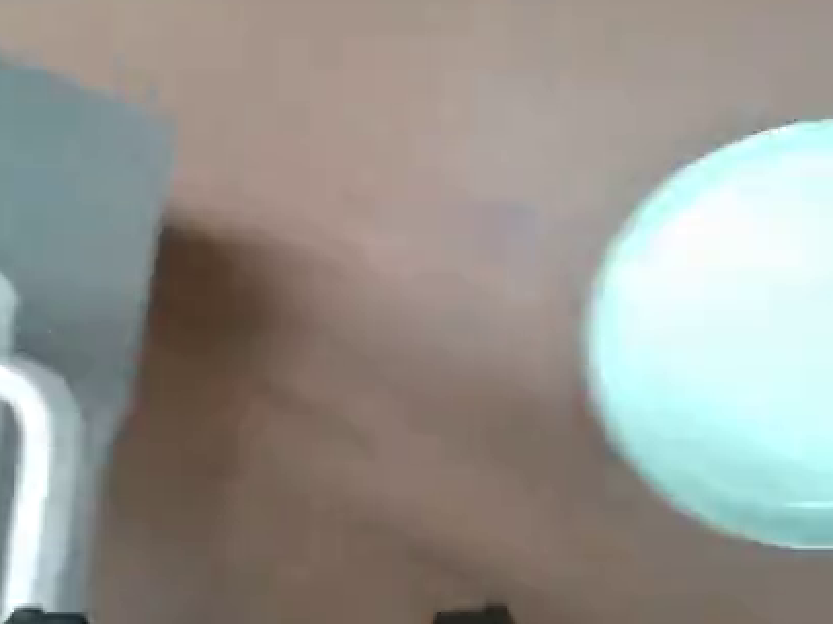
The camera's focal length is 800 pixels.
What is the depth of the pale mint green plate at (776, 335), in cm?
35.3
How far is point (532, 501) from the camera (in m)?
0.401
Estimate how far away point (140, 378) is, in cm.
47.0
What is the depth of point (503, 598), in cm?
41.1
